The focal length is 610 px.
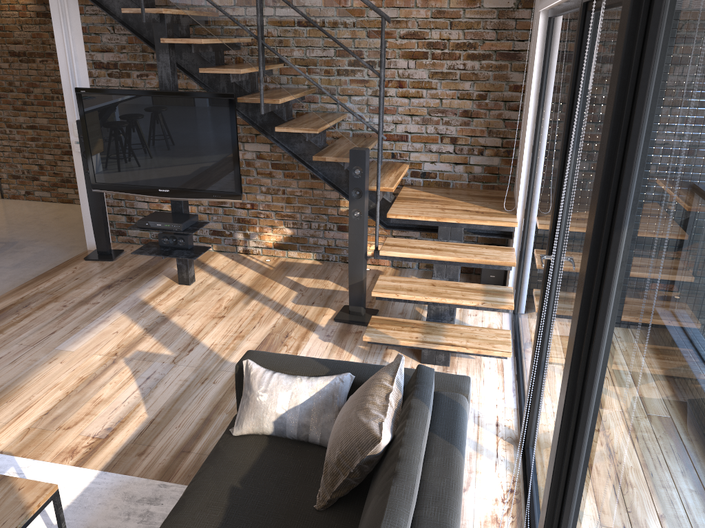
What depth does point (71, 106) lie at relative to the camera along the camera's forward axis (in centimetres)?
543

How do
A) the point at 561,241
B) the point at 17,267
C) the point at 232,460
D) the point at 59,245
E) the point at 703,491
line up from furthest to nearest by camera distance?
the point at 59,245, the point at 17,267, the point at 561,241, the point at 232,460, the point at 703,491

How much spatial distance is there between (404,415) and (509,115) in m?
3.23

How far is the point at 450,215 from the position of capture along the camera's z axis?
4198 millimetres

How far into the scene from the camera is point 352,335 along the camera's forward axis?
4111mm

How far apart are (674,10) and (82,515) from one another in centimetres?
270

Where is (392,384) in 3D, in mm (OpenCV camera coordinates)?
(147, 407, 2228)

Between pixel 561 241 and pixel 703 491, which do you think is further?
pixel 561 241

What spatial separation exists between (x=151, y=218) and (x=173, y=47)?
1.23 metres

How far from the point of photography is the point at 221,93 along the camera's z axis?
4.09m

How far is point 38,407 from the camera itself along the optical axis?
3.29m

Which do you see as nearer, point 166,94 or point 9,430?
point 9,430

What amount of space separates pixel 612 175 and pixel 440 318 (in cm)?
250

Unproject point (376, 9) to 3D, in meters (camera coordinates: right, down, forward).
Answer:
(0.15, -1.58, 3.65)

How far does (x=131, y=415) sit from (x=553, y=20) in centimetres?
328

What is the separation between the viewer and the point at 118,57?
5.17 metres

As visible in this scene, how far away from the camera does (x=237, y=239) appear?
18.2 ft

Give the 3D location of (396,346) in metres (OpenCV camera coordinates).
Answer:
(0.28, 0.48, 3.98)

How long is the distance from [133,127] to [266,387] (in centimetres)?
269

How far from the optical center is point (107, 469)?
2834 mm

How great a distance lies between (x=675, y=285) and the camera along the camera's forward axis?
106cm

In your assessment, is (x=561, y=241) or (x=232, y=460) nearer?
(x=232, y=460)

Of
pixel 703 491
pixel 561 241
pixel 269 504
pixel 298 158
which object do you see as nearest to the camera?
pixel 703 491
